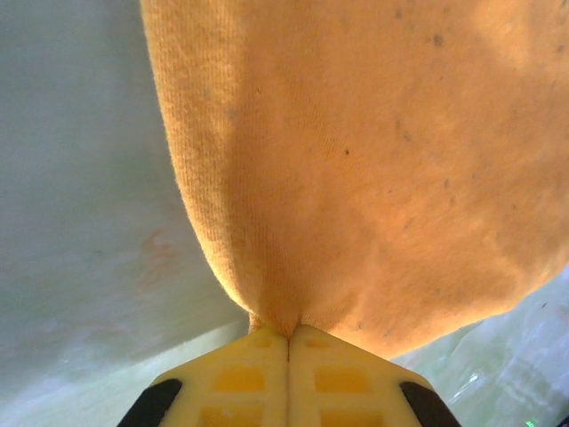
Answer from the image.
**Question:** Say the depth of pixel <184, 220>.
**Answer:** 8.3 cm

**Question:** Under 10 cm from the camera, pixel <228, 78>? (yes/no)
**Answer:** Yes

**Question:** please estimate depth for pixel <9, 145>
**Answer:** 6.2 cm

